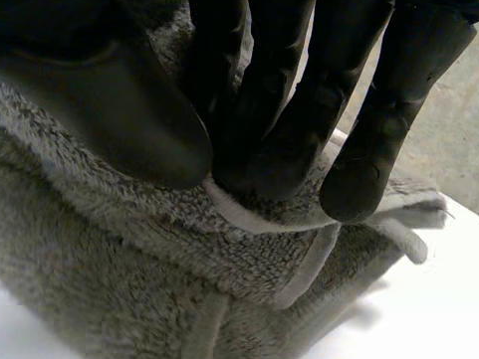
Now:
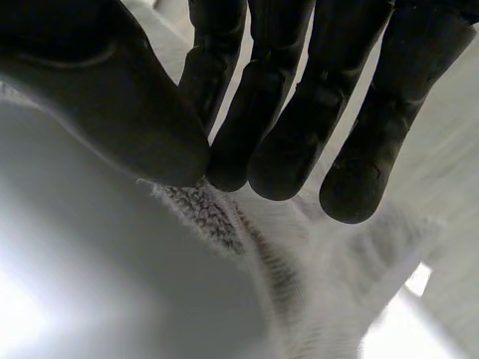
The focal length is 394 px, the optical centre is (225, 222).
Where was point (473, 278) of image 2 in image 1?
out of view
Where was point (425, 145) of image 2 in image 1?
out of view
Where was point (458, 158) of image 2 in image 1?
out of view
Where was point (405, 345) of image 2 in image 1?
out of view
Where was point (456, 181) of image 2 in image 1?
out of view
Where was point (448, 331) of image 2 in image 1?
out of view
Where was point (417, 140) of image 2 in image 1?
out of view
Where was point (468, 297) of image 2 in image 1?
out of view
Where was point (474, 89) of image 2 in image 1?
out of view
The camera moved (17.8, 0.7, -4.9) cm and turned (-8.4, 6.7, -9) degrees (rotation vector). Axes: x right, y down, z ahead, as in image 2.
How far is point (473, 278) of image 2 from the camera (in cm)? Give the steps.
Match in image 1: out of view, so can't triangulate
Depth ≈ 54.5 cm
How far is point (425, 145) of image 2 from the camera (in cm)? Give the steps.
Match in image 1: out of view, so can't triangulate
Depth ≈ 57.2 cm
